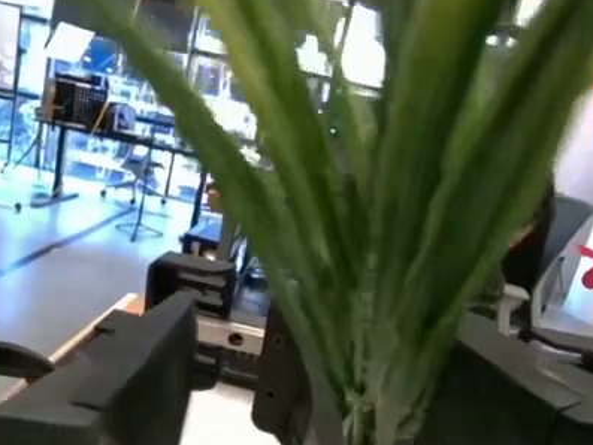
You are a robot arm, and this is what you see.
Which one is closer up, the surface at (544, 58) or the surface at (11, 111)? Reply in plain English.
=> The surface at (544, 58), I think.
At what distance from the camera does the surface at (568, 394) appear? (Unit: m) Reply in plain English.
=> 0.065 m or so.
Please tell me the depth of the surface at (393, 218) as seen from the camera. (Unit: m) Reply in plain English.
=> 0.077 m or so.
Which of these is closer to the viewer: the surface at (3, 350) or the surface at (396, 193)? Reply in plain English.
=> It looks like the surface at (396, 193) is nearer.
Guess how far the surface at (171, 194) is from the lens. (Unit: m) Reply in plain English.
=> It's about 4.196 m away.
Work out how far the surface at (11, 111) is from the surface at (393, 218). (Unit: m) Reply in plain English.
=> Somewhere around 4.436 m.
